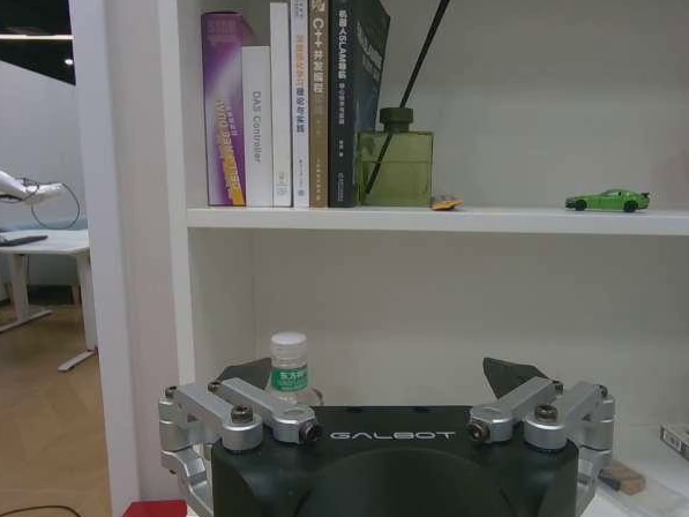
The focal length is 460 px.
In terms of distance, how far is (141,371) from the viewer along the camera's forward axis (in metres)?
0.75

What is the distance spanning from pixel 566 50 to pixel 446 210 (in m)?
0.35

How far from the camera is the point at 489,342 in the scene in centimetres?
69.9

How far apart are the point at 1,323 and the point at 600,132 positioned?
158.51 inches

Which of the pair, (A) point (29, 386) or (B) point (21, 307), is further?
(B) point (21, 307)

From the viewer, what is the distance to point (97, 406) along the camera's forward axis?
220.6 cm

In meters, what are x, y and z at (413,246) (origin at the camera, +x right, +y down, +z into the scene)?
(0.104, -0.018, 0.682)

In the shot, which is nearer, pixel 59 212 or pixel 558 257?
pixel 558 257

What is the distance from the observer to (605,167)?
0.65m

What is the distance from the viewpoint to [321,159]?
0.49 meters

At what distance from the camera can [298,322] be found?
2.337 ft

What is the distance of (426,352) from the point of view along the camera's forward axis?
2.322 feet

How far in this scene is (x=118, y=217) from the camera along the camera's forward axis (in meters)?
0.70

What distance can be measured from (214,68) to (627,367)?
0.72 meters

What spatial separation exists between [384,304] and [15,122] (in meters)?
4.30

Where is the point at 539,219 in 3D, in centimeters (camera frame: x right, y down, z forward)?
(18.8, -3.7, 43.2)

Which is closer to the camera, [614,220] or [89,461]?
[614,220]
